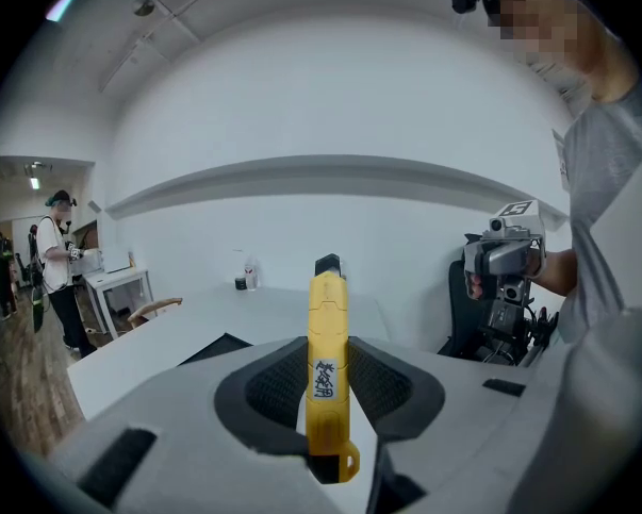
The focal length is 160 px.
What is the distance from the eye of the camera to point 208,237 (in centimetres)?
99.8

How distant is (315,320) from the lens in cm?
11.1

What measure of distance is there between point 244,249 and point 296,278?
383mm

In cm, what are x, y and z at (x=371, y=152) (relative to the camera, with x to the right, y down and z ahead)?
(22.0, -46.9, 63.0)

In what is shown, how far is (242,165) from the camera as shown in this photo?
29.71 inches

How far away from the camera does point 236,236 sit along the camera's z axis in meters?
0.96

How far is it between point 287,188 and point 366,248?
1.807ft

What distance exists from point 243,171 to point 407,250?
3.461 ft

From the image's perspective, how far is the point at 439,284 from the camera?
831mm

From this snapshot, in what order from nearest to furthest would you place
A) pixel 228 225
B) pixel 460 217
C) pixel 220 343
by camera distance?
1. pixel 220 343
2. pixel 460 217
3. pixel 228 225

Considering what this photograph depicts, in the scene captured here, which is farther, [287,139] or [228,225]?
[228,225]

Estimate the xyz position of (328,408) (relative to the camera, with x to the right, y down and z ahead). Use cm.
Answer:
(0.5, 11.0, 9.1)

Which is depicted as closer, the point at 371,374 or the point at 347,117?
the point at 371,374

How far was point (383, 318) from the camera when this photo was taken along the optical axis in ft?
3.02

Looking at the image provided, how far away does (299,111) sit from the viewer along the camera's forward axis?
63.4cm

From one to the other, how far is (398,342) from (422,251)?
0.61 meters

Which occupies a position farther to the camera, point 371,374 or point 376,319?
point 376,319

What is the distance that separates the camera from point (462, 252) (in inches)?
29.84

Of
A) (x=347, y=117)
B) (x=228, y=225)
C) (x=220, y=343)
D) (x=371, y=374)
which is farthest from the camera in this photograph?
(x=228, y=225)

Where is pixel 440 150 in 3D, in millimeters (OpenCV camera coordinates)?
(564, -514, 577)

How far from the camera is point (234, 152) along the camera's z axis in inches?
27.99

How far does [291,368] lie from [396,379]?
0.06 m

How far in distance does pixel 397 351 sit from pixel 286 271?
0.91 metres
